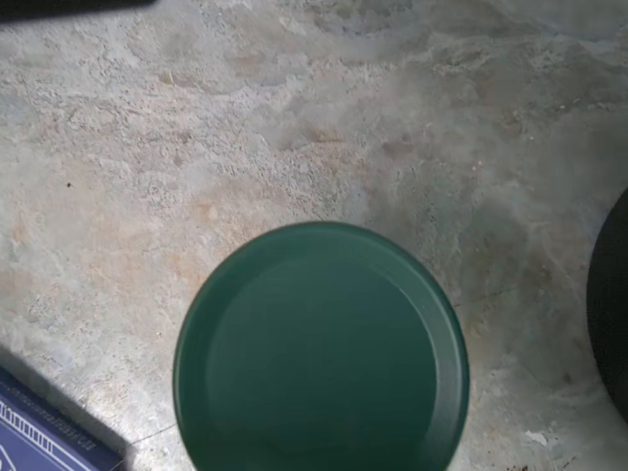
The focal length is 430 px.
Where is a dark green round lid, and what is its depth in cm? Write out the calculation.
Pixel: (322, 372)
Edge pixels: (174, 382), (468, 382)
Span in the image = 468 − 174 = 294 px
Physical span ≈ 8.7 cm
Depth = focal length × physical span ÷ span in the image = 430 × 8.7 ÷ 294 = 12.7 cm
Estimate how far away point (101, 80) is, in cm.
24.0
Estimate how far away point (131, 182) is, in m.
0.235
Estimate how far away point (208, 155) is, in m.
0.236
